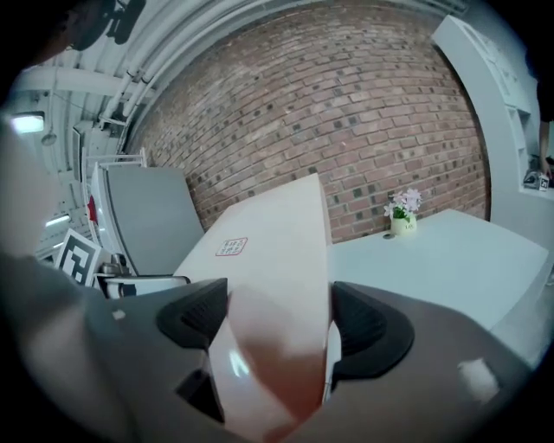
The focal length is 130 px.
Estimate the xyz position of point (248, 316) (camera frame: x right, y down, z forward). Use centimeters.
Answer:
(-2.1, 6.6, 7.4)

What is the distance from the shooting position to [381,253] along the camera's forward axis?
1.421ft

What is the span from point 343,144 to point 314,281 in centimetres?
67.6

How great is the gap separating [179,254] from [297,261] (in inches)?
30.93

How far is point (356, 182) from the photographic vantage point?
57.3 centimetres

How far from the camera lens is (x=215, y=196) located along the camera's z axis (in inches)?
31.54

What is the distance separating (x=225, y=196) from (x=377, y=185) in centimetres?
85.8

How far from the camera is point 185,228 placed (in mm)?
692

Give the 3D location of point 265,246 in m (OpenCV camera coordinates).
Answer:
(-0.012, 0.024, 0.113)

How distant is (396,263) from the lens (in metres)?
0.35

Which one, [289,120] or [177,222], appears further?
[177,222]

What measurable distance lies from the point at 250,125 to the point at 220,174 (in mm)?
345

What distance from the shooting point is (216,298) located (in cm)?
7.2

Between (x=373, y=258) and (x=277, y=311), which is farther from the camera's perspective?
(x=373, y=258)

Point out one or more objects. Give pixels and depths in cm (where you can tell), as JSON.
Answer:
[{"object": "vase", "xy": [403, 227]}, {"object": "folder", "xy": [273, 229], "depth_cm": 12.2}]

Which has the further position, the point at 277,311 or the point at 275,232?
the point at 275,232

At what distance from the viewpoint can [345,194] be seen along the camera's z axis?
1.968ft

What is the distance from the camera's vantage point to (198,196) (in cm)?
84.3
